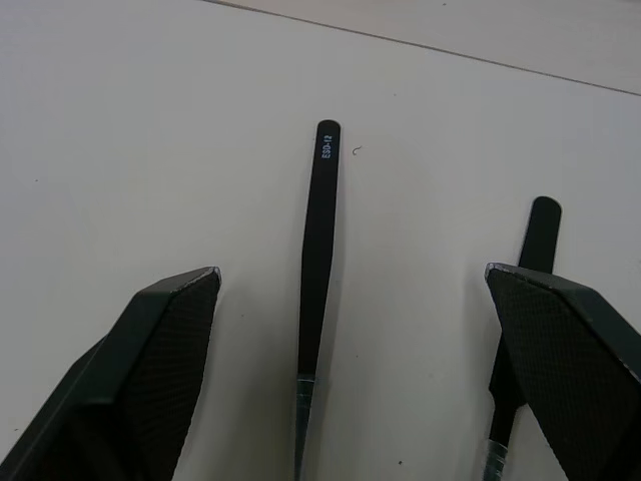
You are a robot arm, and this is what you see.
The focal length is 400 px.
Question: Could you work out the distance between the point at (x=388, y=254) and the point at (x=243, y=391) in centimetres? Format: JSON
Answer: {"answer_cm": 5.5}

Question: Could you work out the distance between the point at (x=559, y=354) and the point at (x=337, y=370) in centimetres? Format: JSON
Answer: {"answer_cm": 4.9}

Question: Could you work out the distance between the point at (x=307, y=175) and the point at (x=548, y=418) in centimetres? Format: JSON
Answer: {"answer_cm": 9.3}

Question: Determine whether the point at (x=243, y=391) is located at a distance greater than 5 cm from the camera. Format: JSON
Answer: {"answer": true}

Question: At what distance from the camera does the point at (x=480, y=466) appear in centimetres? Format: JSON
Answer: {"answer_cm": 8.7}

